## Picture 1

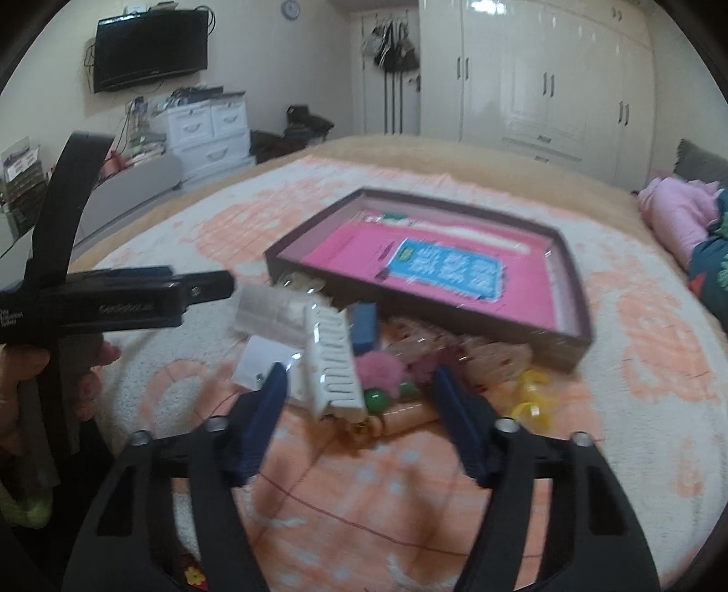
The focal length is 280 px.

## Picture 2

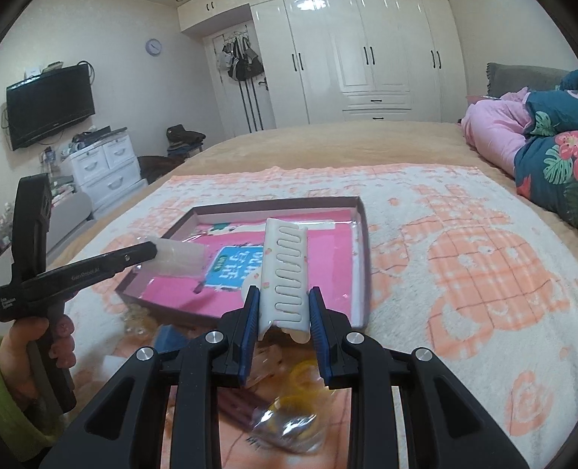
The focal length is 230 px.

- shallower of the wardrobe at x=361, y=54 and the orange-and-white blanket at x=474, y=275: The orange-and-white blanket.
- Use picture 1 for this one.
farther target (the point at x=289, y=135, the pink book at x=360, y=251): The point at x=289, y=135.
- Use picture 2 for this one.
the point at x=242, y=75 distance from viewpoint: 102.3 inches.
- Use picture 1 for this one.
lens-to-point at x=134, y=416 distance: 5.7 inches.
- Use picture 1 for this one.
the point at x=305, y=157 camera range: 31.0 inches.
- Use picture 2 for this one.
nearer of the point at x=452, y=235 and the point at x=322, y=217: The point at x=452, y=235.
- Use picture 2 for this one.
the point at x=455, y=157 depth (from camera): 23.0 inches.
